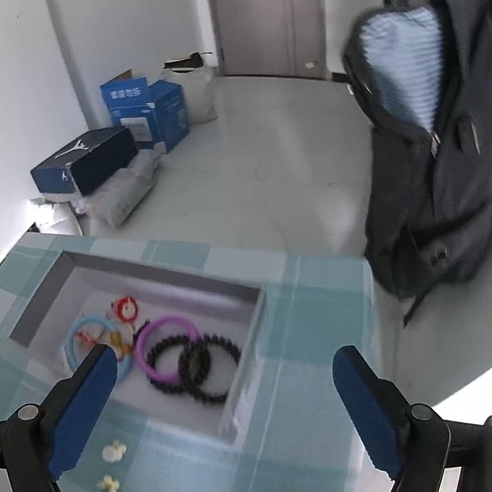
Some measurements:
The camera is 22 cm above the table.
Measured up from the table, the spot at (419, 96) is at 13 cm.
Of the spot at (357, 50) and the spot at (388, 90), the spot at (388, 90) is lower.
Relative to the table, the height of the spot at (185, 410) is 0 cm.
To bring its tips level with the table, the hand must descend 10 cm.
